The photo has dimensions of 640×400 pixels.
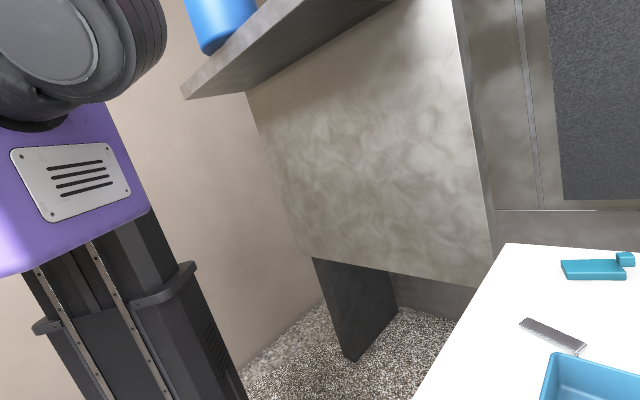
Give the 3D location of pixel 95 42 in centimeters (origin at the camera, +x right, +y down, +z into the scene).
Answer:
(-14.7, -10.3, 18.9)

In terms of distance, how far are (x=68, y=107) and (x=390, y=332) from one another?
1.436 meters

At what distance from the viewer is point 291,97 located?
85.1 cm

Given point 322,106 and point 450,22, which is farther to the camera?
point 322,106

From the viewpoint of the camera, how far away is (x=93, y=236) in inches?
10.81

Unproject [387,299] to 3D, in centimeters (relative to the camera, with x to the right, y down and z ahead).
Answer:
(33.1, 48.8, 142.2)

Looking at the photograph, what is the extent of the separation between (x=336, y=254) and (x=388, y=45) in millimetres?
637

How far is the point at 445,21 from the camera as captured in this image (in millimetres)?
513

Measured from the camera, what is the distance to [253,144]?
58.77 inches

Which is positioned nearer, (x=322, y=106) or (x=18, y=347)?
(x=322, y=106)

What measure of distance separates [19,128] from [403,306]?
157.9cm

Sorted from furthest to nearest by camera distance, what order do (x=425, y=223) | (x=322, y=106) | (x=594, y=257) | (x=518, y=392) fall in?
1. (x=322, y=106)
2. (x=425, y=223)
3. (x=594, y=257)
4. (x=518, y=392)

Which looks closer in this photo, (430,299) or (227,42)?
(227,42)

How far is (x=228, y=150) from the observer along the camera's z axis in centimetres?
140.0

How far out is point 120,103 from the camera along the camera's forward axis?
111.0 centimetres

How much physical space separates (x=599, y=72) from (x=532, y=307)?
1.589ft

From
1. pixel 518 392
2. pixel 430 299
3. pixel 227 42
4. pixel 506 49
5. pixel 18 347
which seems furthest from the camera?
pixel 430 299

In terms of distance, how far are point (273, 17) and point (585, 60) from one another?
0.563 metres

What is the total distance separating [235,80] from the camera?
0.792 m

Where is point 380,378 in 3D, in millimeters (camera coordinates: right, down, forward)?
(240, 709, 1150)

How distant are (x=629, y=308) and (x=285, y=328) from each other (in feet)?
5.045

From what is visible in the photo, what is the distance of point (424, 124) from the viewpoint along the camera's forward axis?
607 mm

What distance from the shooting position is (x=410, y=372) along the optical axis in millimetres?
1137
